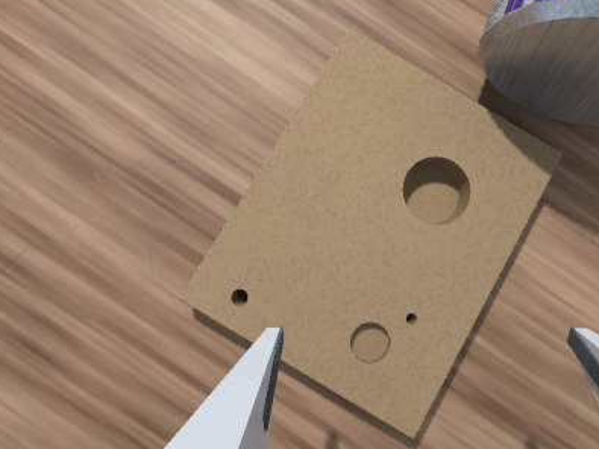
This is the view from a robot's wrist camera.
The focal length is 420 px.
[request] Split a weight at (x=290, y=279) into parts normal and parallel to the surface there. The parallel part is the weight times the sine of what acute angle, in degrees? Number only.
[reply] 0
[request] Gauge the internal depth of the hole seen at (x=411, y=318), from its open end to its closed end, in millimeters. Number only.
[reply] 9
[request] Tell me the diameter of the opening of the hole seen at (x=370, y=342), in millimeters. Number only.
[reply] 16
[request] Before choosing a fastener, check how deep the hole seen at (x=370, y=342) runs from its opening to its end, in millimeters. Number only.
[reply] 5
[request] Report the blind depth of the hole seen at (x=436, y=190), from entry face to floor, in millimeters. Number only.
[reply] 14
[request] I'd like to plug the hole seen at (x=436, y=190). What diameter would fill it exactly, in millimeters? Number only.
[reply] 29
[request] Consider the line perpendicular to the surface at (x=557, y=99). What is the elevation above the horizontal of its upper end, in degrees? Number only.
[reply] 0
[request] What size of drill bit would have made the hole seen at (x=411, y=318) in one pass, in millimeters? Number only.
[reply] 5
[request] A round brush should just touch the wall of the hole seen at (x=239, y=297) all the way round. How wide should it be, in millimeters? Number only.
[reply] 7
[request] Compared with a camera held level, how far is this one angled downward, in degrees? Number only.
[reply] 88
